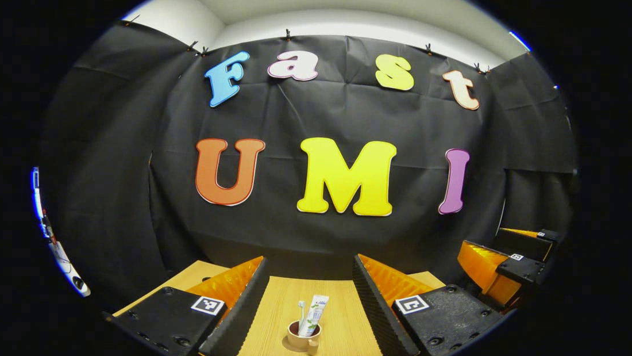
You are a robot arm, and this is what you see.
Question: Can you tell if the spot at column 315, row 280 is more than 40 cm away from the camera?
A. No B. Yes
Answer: B. Yes

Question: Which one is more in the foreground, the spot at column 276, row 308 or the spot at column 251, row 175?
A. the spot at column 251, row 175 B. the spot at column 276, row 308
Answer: B. the spot at column 276, row 308

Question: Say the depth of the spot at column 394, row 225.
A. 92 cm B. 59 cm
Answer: B. 59 cm

